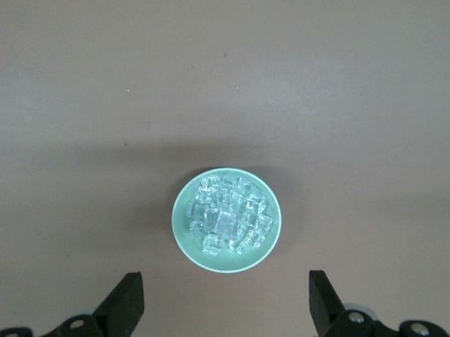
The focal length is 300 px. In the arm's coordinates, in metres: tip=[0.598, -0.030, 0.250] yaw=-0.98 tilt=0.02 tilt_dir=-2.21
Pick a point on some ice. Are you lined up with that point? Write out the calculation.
Ice: pixel (227, 221)
Going straight down, the gripper lands at: (234, 192)
Offset right in the image ≈ -0.010 m
Offset up in the image ≈ -0.039 m
Image right, in the arm's axes = (cos(yaw), sin(yaw)) = (cos(-0.98), sin(-0.98)) = (0.557, -0.830)
Image up, in the arm's axes = (-sin(yaw), cos(yaw)) = (0.830, 0.557)
Move = offset right × image right + offset up × image up = -0.010 × (0.557, -0.830) + (-0.039) × (0.830, 0.557) = (-0.038, -0.013) m
Goal = tip + move = (0.598, -0.030) + (-0.038, -0.013) = (0.560, -0.043) m
Distance to move = √((-0.038)² + (-0.013)²) = 0.040 m
Lined up (within 0.02 m)? 0.040 ≥ 0.02, so no
